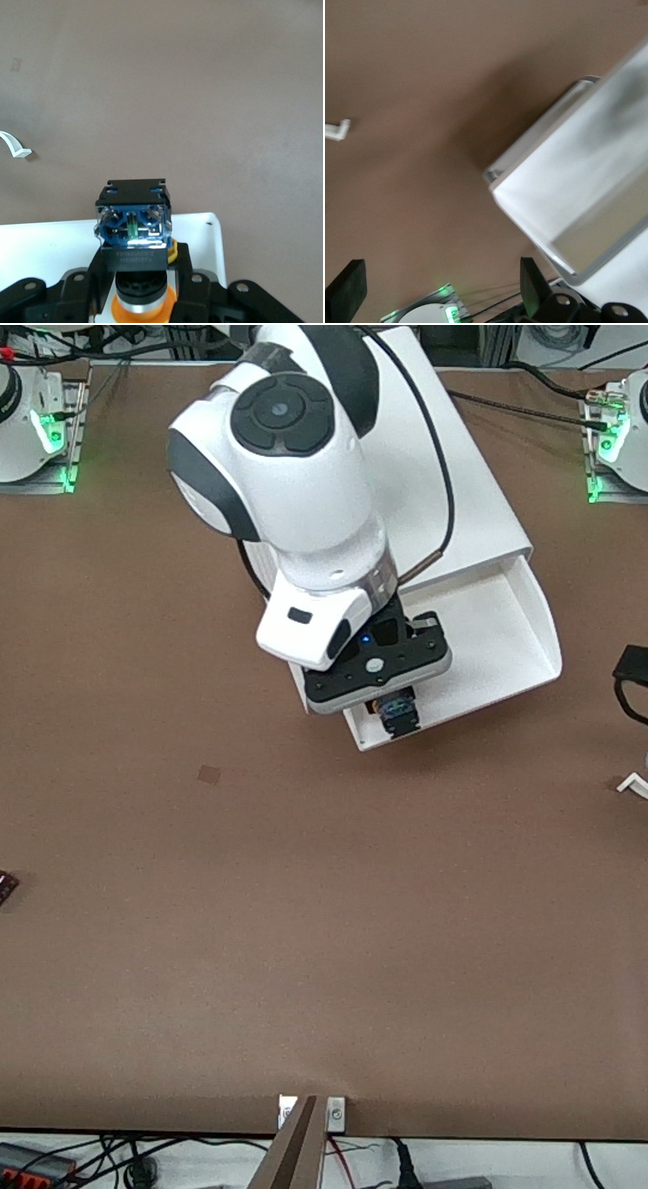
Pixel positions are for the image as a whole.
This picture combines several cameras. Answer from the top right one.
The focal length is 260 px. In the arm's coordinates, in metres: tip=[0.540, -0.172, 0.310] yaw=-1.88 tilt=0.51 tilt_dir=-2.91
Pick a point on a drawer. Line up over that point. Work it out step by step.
Drawer: pixel (593, 175)
Going straight down, the gripper lands at: (401, 113)
Error right in the picture ≈ 0.240 m
Error up in the picture ≈ -0.061 m
Picture right, in the arm's axes = (cos(yaw), sin(yaw)) = (cos(-1.88), sin(-1.88)) = (-0.304, -0.953)
Picture up, in the arm's axes = (-sin(yaw), cos(yaw)) = (0.953, -0.304)
Move = error right × picture right + error up × picture up = 0.240 × (-0.304, -0.953) + (-0.061) × (0.953, -0.304) = (-0.131, -0.210) m
New position = tip + move = (0.540, -0.172) + (-0.131, -0.210) = (0.409, -0.382) m
Distance to move = √((-0.131)² + (-0.210)²) = 0.248 m
Lined up before moving (within 0.02 m)? 0.248 ≥ 0.02, so no
